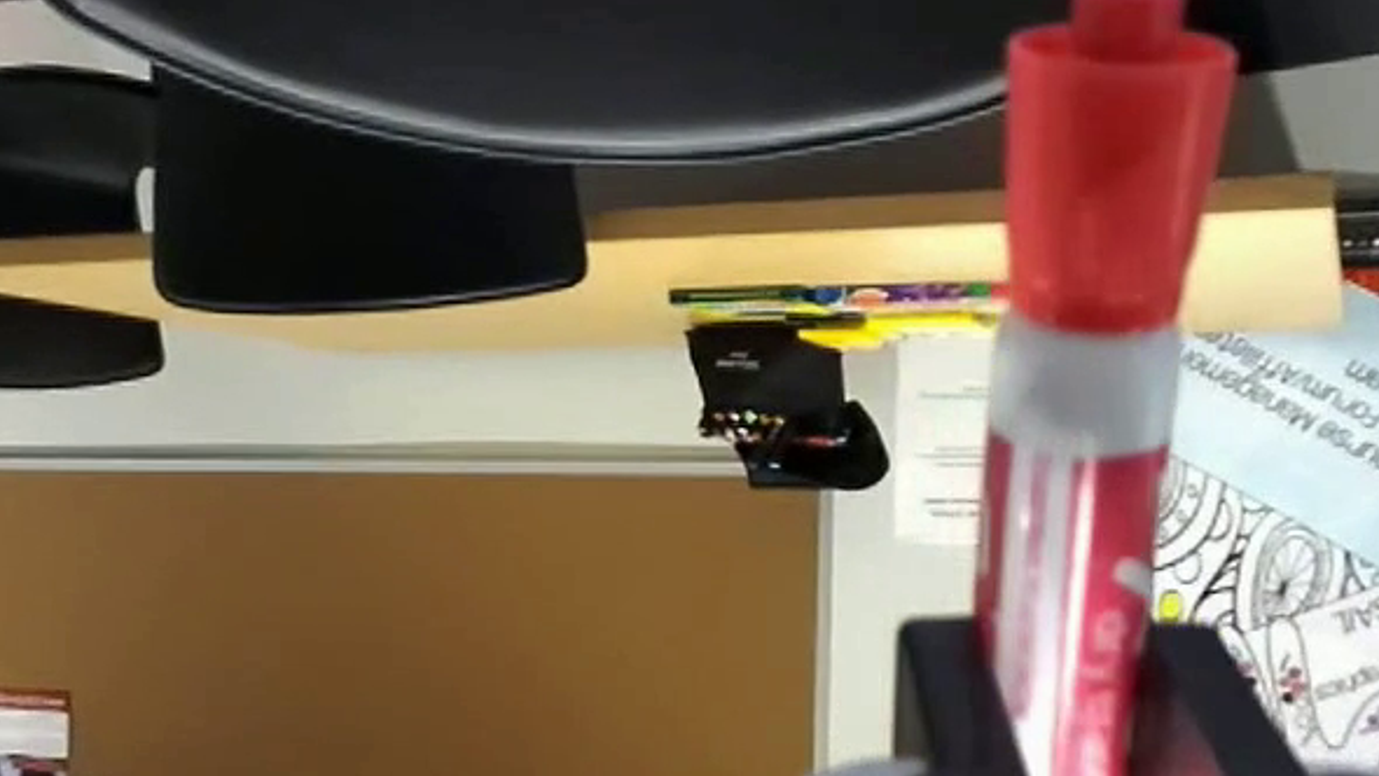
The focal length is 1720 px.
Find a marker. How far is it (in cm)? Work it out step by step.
Pixel: (1104, 223)
Edges: (986, 432), (1167, 457)
Size in pixels = sqrt((1167 - 986)^2 + (457 - 432)^2) = 183 px
Real size: about 1.6 cm
Distance from the camera = focal length * real size / size in pixels = 1720 * 1.6 / 183 = 15.0 cm
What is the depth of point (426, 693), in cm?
259.1
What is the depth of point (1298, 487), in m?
2.235
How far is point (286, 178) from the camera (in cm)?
148.7
